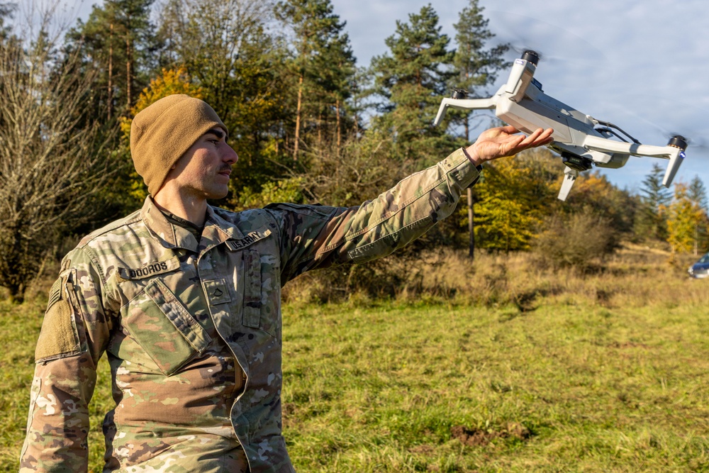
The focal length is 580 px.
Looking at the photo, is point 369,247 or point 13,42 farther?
point 13,42

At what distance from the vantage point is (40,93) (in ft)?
37.8

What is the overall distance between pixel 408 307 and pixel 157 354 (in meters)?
10.3

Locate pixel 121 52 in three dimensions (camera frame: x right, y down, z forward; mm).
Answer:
(-12733, -10039, 31656)

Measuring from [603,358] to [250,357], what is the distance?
7.30 metres

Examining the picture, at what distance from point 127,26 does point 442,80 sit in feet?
59.0

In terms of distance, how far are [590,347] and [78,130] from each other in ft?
39.8

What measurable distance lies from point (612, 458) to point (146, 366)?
392 cm

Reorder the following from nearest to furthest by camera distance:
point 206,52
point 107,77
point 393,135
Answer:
point 393,135, point 206,52, point 107,77

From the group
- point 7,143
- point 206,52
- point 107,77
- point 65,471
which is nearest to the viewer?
point 65,471

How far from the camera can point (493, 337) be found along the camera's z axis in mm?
9227

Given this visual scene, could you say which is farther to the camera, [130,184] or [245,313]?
[130,184]

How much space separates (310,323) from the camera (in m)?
9.95

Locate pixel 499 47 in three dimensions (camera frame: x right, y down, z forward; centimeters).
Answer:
(63, -82, 253)

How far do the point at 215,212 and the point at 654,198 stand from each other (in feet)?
240

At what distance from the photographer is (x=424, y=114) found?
2689 centimetres

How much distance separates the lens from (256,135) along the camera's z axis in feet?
103

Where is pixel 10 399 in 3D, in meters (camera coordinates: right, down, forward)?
(-3.37, 1.60, 5.67)

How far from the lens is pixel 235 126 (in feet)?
86.1

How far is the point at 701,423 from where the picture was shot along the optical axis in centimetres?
560

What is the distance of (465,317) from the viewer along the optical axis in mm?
11062

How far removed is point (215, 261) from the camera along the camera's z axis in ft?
6.61

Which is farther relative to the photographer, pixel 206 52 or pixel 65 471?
pixel 206 52
